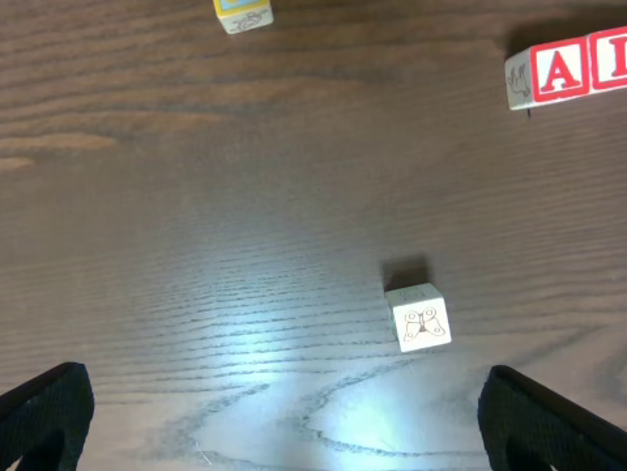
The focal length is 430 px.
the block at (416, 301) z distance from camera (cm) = 24.7
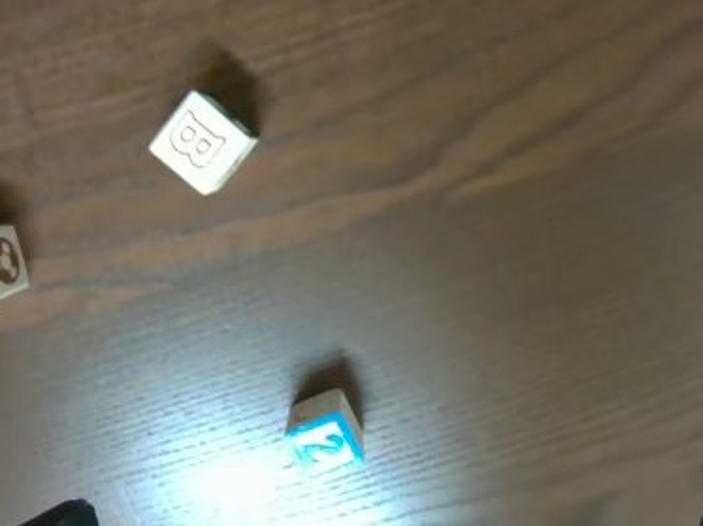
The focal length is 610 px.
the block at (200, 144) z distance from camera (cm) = 24.8
